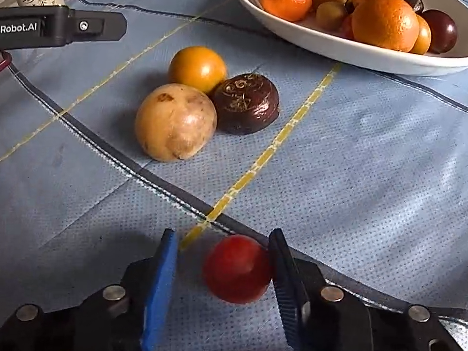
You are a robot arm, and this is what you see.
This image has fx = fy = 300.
From the camera's view, the space between the red fruit @ (237, 267) and the dark purple fruit @ (441, 25) lies on which side of the dark purple fruit @ (441, 25), left or right?
Answer:
left
To check whether a tray fits between them, you run a ruler from the red fruit @ (237, 267) toward the dark purple fruit @ (441, 25). Which way in the picture does it point, left or right?
Answer:
right
First claim: the red fruit @ (237, 267) is closer to the camera than the dark purple fruit @ (441, 25). Second claim: the dark purple fruit @ (441, 25) is closer to the camera than the red fruit @ (237, 267). Which should be rejected, the first claim or the second claim?
Answer:
the second claim
